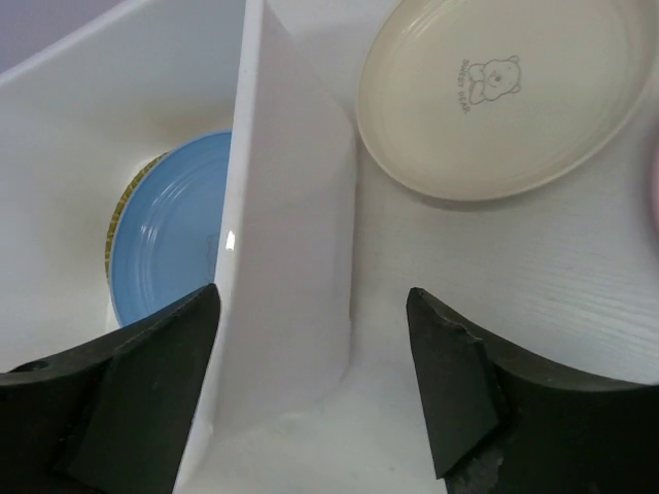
Can you see the bin wall?
yes
